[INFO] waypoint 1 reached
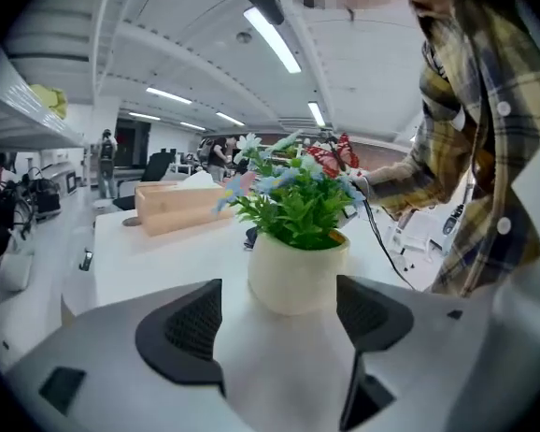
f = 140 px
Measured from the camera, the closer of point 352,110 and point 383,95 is point 383,95.
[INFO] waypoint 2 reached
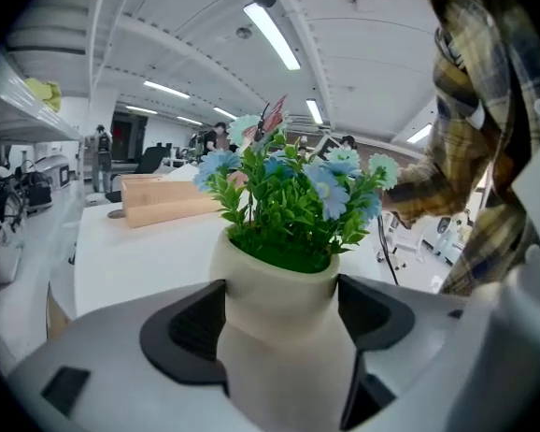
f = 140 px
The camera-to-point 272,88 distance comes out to 2.7 metres.
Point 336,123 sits 3.7 metres from the camera.
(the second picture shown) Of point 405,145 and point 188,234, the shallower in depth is point 188,234.
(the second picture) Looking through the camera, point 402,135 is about 2.5 metres away.
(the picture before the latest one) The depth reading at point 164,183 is 0.3 metres.
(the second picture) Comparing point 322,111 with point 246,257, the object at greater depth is point 322,111.
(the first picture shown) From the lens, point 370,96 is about 1.9 metres away.
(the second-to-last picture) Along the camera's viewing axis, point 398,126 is 2.5 metres out.
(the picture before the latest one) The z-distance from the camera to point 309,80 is 2.0 metres.
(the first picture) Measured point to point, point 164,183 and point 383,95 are 3.6 metres apart.
